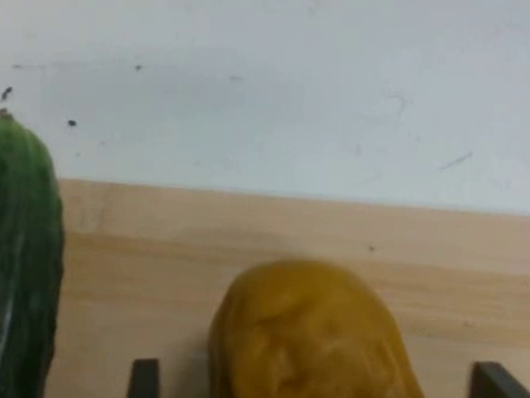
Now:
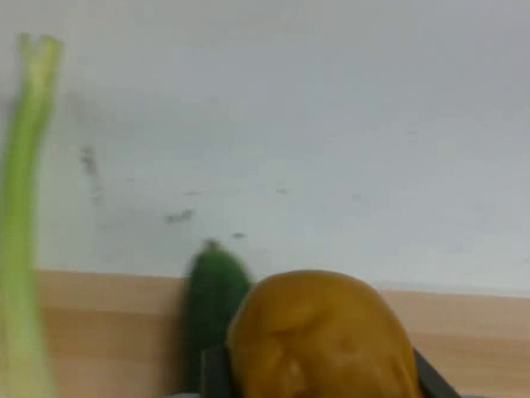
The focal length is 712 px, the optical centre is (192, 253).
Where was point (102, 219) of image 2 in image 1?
out of view
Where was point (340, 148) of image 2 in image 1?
[221, 18]
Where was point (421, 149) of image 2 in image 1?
[327, 24]
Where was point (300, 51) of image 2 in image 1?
out of view
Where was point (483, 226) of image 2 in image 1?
[396, 125]
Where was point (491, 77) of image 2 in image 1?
out of view
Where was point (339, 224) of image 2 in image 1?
[207, 116]
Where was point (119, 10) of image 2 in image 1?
out of view
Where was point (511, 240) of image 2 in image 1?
[432, 145]
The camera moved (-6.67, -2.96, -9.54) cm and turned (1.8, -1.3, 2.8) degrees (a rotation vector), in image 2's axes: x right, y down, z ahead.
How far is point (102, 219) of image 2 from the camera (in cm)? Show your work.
Same point in image 1: out of view, so can't triangulate
Estimated depth: about 38.5 cm
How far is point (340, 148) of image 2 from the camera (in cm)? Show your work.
Same point in image 1: (221, 18)
Lens distortion: small
Corrected for the turn = (221, 18) rotated by (-1.8, 1.3, -2.8) degrees = (226, 41)
Disparity in x = 226 - 340 = -114 px
Pixels from centre = 226 - 192 = 34 px
Depth = (focal length * move right - pixels from centre * move ahead) / disparity = (712 * (-6.67) - 34 * (-9.54)) / (-114) = (-4749.04 - (-324.36)) / (-114) = -4424.68 / (-114) = 38.8 cm
